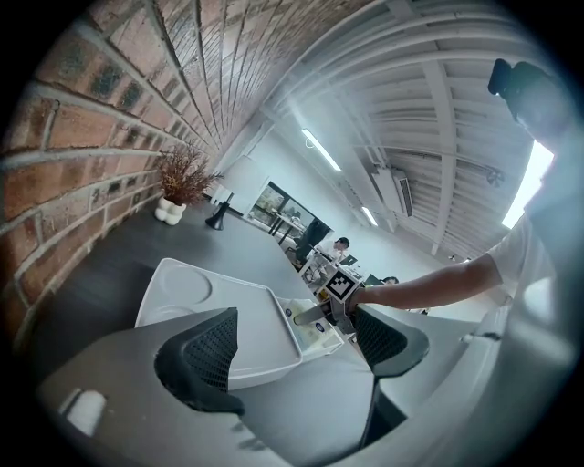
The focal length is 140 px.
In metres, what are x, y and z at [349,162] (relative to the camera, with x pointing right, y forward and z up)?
(1.319, 2.921, 1.708)

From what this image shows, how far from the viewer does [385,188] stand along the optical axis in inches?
101.63

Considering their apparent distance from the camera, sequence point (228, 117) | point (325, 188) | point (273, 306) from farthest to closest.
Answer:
1. point (325, 188)
2. point (228, 117)
3. point (273, 306)

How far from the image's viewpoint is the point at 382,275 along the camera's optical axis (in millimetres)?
3744

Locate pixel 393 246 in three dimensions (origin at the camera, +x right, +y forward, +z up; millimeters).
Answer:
(3257, 3938, -397)

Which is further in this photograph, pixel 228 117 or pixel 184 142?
pixel 228 117

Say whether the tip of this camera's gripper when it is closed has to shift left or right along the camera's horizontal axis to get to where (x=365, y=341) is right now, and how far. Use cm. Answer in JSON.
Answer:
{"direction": "right", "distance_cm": 4.8}

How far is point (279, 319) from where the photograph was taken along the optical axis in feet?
0.88

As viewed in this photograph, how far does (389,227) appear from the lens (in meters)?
4.16

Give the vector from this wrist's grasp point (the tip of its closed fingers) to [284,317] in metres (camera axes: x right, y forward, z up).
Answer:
(-0.030, 0.163, -0.129)

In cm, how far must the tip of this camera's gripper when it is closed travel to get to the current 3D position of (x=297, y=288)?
55.8

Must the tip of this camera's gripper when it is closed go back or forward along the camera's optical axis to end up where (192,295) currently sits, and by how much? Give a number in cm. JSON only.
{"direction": "forward", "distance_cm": 7.6}

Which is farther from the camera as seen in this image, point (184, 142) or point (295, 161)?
point (295, 161)

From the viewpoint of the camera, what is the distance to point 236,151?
119.26 inches

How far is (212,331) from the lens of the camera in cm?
6.7

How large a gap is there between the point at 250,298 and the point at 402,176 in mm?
2938

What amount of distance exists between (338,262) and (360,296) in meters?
1.83

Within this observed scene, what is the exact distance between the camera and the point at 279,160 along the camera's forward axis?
348.8 cm

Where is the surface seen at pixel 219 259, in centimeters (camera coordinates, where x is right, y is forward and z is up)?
(-26.7, 45.4, -8.9)

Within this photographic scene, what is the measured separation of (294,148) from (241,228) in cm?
315.3

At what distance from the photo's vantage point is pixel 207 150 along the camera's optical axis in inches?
35.88

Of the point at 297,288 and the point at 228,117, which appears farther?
the point at 228,117

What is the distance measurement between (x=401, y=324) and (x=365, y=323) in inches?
1.34

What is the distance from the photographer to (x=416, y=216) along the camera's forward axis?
2911 millimetres

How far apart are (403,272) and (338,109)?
4.34 m

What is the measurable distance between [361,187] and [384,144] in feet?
5.75

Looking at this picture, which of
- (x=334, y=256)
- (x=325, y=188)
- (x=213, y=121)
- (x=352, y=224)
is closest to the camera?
(x=213, y=121)
